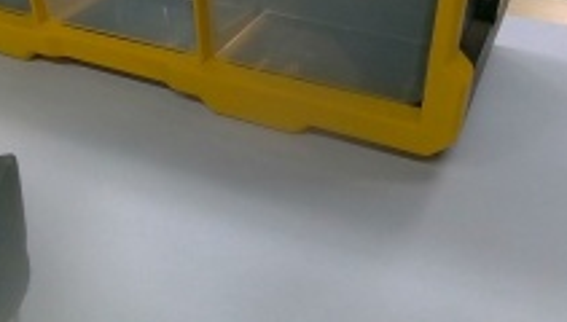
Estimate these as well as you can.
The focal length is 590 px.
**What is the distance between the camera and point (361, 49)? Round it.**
Point (361, 49) sits about 0.28 meters away.

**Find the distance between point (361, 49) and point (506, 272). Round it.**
Around 0.12 meters.

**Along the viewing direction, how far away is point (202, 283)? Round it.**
Around 0.22 meters.

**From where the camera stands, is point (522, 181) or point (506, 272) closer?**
Point (506, 272) is closer to the camera.

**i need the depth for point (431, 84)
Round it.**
Its depth is about 0.25 meters.

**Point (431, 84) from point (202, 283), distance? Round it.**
Around 0.13 meters, point to point.

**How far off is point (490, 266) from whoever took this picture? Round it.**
Somewhere near 0.23 meters.

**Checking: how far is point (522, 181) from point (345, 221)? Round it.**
Looks like 0.09 meters.

